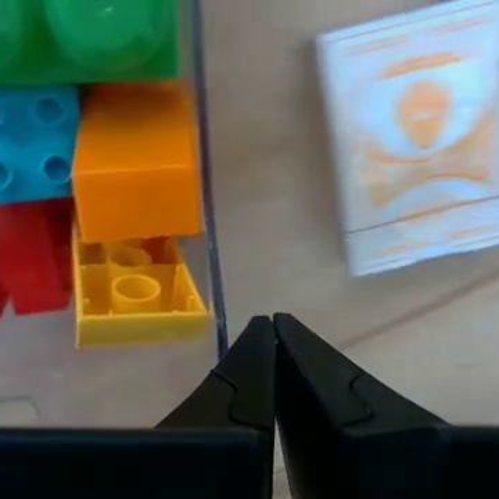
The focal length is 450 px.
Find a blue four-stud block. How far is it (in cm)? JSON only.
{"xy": [15, 122], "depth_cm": 11.4}
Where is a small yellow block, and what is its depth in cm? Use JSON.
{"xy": [139, 302], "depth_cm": 11.6}
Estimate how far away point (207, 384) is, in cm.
7.0
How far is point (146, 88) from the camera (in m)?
0.132
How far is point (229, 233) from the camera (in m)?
0.192
